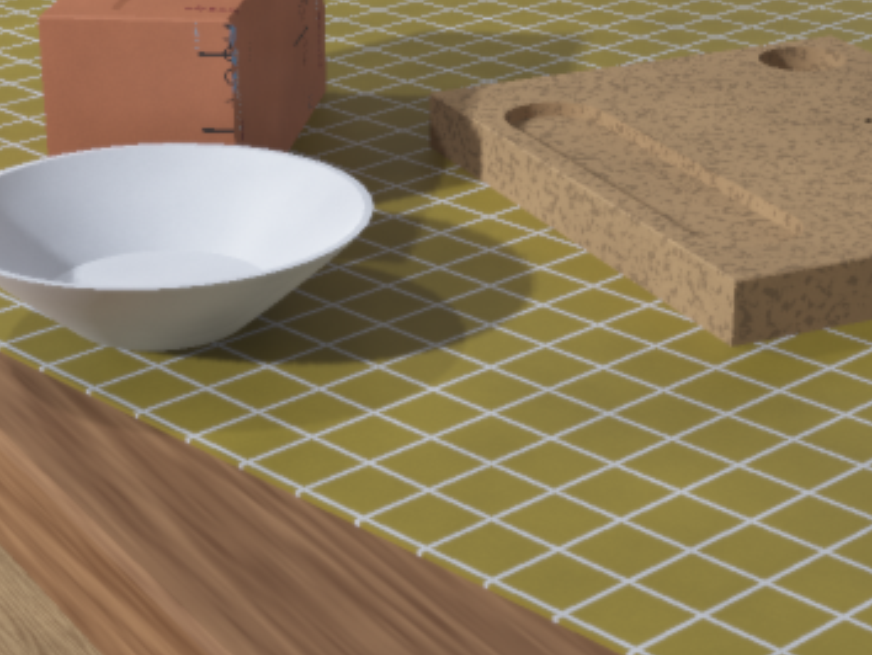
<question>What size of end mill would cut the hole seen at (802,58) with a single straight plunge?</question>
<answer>1 in</answer>
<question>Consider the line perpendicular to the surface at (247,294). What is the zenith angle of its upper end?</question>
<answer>43°</answer>
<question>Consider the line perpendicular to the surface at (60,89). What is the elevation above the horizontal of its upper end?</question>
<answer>0°</answer>
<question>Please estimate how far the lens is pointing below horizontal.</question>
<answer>22°</answer>
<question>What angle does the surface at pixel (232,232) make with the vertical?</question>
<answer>49°</answer>
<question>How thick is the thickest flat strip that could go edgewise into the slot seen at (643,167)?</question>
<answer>1 in</answer>
